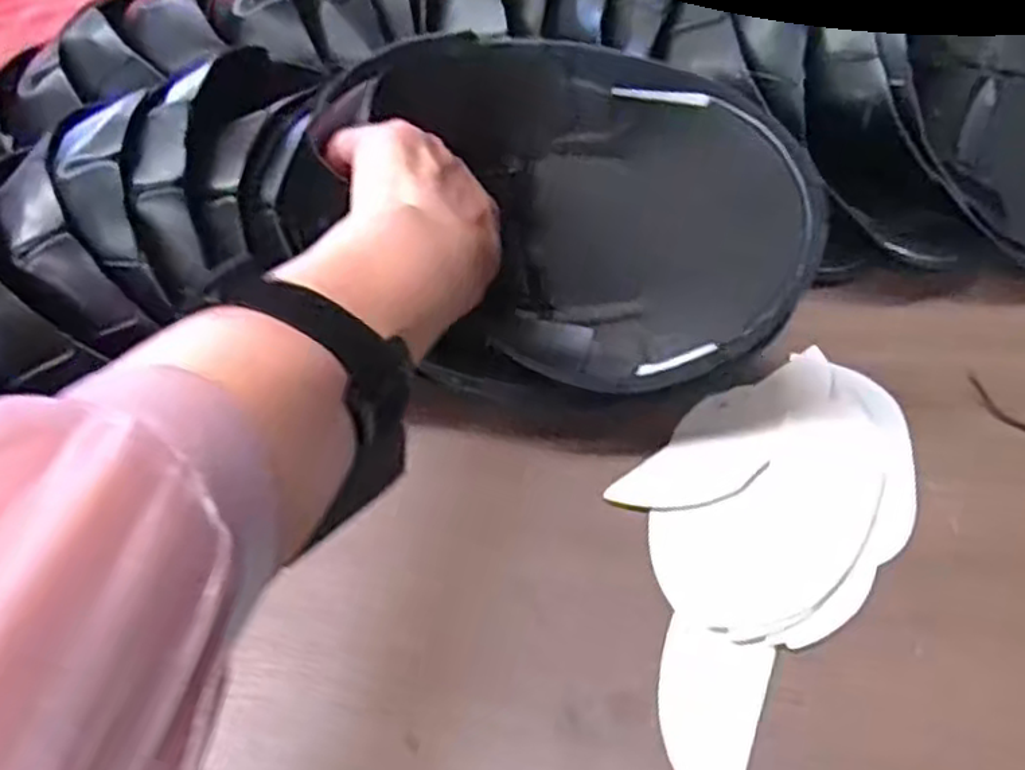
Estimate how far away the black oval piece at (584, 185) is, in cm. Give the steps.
Edges: (323, 89), (799, 301)
True size ≈ 25.6 cm
Apparent size = √((799 - 323)² + (301 - 89)²) = 521 px
Focal length ≈ 860 px
Depth = focal length × true size / apparent size = 860 × 25.6 / 521 = 42.3 cm
